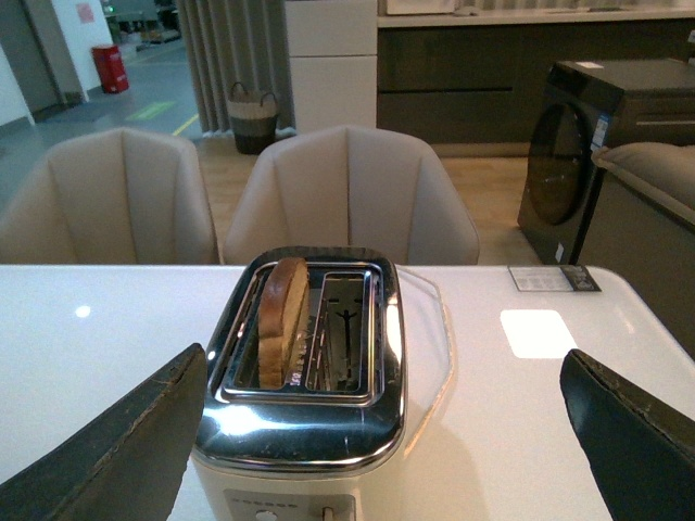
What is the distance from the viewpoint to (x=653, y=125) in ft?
4.898

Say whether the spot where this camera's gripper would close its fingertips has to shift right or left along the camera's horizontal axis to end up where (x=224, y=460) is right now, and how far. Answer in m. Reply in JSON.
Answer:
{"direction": "left", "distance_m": 0.082}

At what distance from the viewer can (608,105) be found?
152.0 centimetres

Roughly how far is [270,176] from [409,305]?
0.399m

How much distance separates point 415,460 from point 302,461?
0.242 meters

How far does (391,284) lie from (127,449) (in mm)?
335

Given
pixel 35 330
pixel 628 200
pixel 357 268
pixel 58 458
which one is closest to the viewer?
pixel 58 458

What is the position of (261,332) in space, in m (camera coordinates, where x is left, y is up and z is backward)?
(0.062, -0.048, -0.310)

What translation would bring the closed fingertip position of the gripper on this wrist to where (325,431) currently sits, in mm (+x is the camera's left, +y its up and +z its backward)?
(22, -80, -166)

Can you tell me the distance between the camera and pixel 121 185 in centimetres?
93.7

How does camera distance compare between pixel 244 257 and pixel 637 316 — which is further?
pixel 244 257

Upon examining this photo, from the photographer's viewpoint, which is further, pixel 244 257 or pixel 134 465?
pixel 244 257

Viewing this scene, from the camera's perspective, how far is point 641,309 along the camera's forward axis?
2.145 feet

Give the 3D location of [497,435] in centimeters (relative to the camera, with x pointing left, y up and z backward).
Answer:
(-16.6, -18.9, -47.7)

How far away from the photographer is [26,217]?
0.872 metres

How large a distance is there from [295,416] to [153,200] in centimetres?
79.4

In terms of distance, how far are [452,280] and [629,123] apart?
1.235 meters

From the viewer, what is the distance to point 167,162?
909mm

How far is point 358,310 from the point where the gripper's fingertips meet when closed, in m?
0.323

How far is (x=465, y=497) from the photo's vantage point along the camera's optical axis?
16.61 inches

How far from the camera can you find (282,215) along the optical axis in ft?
2.904

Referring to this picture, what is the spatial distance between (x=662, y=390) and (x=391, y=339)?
1.376 feet

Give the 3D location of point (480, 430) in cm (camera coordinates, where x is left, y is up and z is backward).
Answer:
(-14.9, -18.6, -48.3)

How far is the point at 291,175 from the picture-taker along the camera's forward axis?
0.877m

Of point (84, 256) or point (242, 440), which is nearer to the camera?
point (242, 440)

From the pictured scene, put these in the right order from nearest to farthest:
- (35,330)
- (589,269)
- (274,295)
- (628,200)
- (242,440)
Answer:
1. (242,440)
2. (274,295)
3. (35,330)
4. (589,269)
5. (628,200)

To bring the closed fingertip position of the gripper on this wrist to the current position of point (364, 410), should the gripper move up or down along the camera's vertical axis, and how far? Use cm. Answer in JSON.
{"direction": "down", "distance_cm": 7.1}
